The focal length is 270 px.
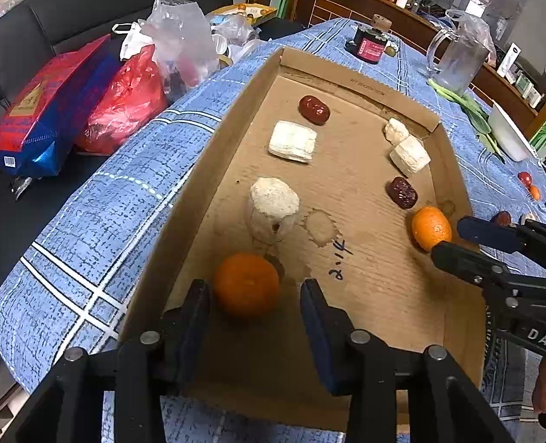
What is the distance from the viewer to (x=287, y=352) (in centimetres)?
13.0

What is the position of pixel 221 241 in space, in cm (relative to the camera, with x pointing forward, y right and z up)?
(15.3, -3.0, -1.2)

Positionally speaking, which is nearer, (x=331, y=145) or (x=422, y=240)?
(x=422, y=240)

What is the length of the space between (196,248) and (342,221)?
0.098 meters

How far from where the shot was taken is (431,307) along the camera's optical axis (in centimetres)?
16.5

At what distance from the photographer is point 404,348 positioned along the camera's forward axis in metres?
0.145

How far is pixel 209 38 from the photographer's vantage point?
1.982 ft

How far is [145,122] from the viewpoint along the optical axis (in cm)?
51.6

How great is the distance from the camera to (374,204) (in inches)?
7.73

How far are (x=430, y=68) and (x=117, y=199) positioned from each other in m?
0.572

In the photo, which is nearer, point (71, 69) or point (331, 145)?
point (331, 145)

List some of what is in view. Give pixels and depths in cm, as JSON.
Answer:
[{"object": "cardboard tray", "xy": [213, 159], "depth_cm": 15.3}, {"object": "orange", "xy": [246, 284], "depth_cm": 11.9}]

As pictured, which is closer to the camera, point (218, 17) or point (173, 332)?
point (173, 332)

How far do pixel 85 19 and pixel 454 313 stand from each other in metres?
1.070

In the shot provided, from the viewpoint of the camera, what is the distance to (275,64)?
0.238m

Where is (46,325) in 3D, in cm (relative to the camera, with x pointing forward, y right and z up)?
(9.2, -11.5, -5.5)

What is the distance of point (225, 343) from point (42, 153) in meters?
0.507

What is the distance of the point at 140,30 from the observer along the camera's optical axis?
0.492 m
